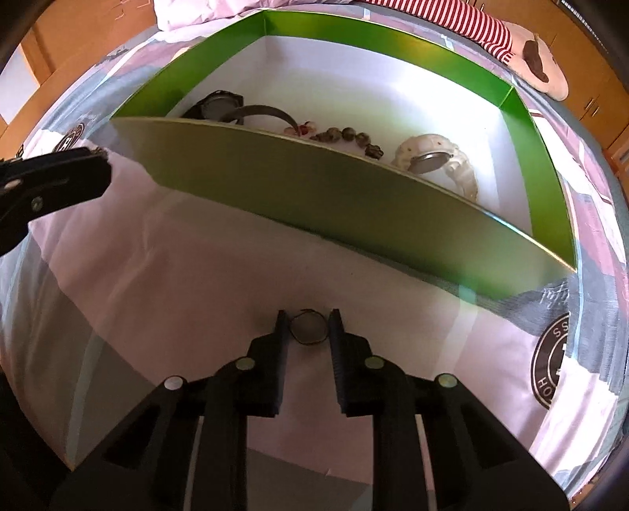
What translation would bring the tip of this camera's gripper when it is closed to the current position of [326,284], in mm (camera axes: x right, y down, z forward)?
(8, -21, 4)

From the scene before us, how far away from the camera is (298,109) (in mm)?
182

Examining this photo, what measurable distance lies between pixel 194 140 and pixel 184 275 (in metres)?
0.079

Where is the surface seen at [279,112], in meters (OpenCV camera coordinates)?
(-0.022, -0.101, 0.148)

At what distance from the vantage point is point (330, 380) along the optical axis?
117 mm

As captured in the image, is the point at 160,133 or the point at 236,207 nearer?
the point at 160,133

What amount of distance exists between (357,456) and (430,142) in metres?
0.192

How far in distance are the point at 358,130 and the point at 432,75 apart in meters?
0.117

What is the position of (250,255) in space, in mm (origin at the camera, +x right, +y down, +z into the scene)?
(-35, -1, 137)

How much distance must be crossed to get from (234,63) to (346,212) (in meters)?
0.195

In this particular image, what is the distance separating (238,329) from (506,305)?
0.182 m

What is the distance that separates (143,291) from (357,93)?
248 millimetres

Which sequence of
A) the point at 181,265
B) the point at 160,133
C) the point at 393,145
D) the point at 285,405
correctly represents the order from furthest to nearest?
the point at 393,145 → the point at 181,265 → the point at 285,405 → the point at 160,133

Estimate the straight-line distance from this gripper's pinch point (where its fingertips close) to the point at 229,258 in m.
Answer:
0.061

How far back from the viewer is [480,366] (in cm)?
11.9

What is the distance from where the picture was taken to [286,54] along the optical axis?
0.659ft

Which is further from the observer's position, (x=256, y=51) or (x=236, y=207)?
(x=256, y=51)

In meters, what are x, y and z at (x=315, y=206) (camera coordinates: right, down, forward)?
(0.002, -0.024, 0.115)

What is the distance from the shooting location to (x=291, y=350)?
122 millimetres

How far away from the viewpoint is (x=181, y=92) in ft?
0.432

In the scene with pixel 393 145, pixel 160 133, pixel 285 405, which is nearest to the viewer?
pixel 160 133

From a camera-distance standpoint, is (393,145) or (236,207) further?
(393,145)

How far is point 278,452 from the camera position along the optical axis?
0.333ft

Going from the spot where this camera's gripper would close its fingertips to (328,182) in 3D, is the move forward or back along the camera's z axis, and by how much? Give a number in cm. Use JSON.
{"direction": "back", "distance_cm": 3.5}

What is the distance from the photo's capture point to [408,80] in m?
0.188

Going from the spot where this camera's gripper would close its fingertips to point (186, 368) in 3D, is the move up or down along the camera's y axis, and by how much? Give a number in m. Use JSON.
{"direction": "down", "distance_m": 0.027}

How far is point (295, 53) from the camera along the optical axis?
0.648 ft
